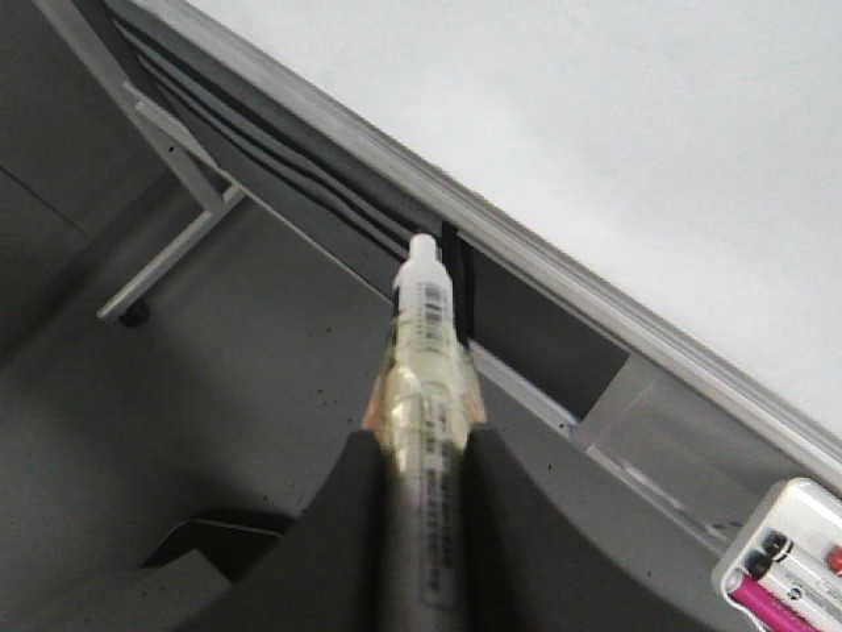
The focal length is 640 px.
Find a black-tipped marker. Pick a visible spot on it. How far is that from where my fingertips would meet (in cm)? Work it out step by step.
Where the fingertips would meet: at (430, 477), depth ~ 11.7 cm
Black-tipped marker: at (787, 591), depth ~ 36.0 cm
Forward = object depth - fingertip depth = 36.0 - 11.7 = 24.3 cm
Right of the fingertips ~ 19.9 cm
Down from the fingertips ~ 12.9 cm
Total distance = sqrt(forward**2 + right**2 + down**2) = sqrt(24.3**2 + 19.9**2 + 12.9**2) = 34.0 cm
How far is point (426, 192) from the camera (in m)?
0.312
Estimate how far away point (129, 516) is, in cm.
110.5
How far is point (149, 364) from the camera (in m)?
1.198
